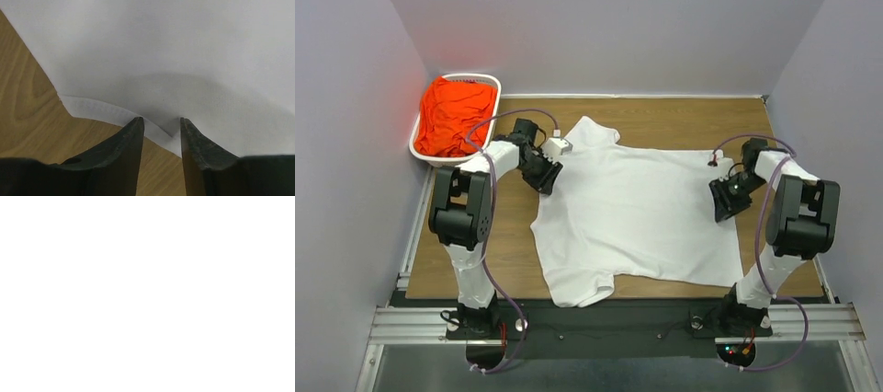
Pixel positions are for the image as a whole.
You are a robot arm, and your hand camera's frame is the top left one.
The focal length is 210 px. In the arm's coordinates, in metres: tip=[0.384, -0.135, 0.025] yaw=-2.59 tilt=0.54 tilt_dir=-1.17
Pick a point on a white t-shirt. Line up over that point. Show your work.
White t-shirt: at (183, 33)
Going straight down, the gripper lands at: (160, 115)
Error right in the image ~ 0.016 m
Error up in the image ~ 0.061 m
Image right, in the arm's axes = (cos(yaw), sin(yaw)) = (cos(-2.59), sin(-2.59)) = (-0.852, -0.524)
Image up, in the arm's axes = (-sin(yaw), cos(yaw)) = (0.524, -0.852)
Move = error right * image right + error up * image up = 0.016 * (-0.852, -0.524) + 0.061 * (0.524, -0.852) = (0.018, -0.060) m
Goal = tip + move = (0.384, -0.135) + (0.018, -0.060) = (0.402, -0.195) m
Length of the move = sqrt(0.018**2 + (-0.060)**2) = 0.063 m
Lined up already (within 0.02 m)? 0.063 >= 0.02, so no
